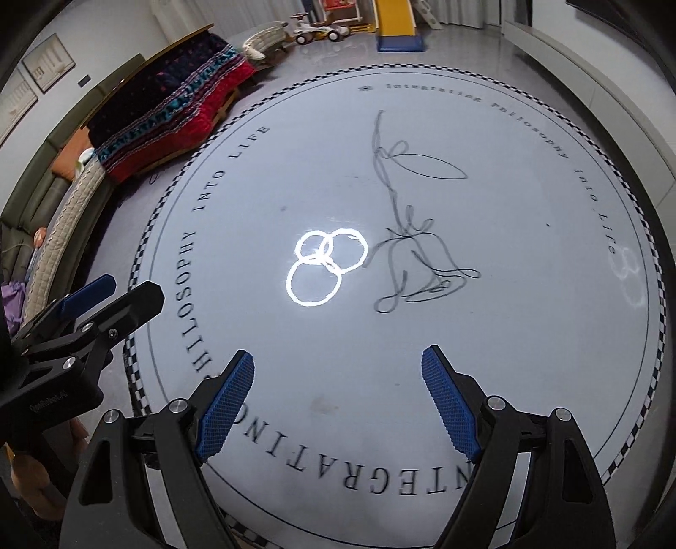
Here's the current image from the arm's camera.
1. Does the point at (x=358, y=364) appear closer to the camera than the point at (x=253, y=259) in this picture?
Yes.
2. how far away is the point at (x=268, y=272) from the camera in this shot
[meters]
0.249
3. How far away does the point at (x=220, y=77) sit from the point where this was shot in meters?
1.136
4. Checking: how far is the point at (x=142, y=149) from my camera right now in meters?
1.058
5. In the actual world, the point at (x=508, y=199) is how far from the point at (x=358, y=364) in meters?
0.225
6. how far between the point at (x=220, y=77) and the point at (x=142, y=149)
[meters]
0.667
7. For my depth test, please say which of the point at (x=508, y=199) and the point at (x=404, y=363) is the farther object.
point at (x=508, y=199)
